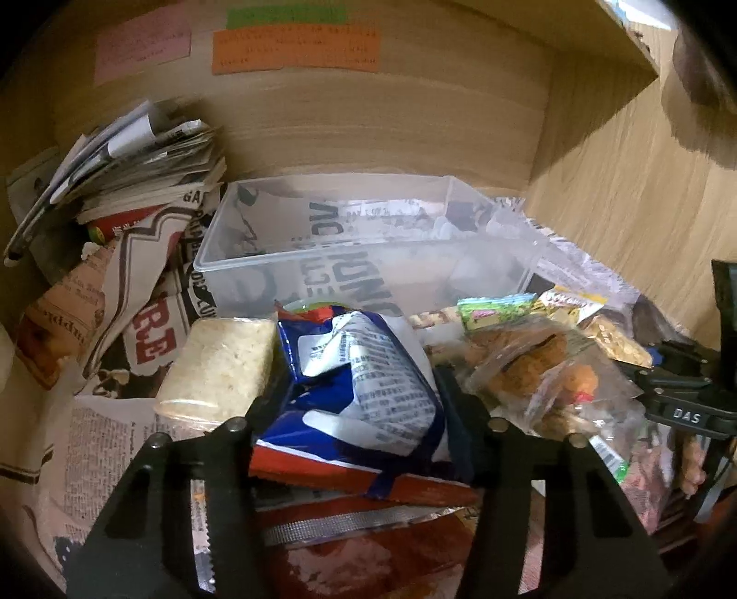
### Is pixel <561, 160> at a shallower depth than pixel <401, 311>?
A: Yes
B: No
B

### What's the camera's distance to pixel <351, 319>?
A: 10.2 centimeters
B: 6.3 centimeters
A

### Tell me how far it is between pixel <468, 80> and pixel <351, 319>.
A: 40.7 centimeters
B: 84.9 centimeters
A

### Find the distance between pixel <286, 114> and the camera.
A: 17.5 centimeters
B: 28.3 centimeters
B

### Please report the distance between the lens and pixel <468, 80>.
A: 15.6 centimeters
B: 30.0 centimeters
B

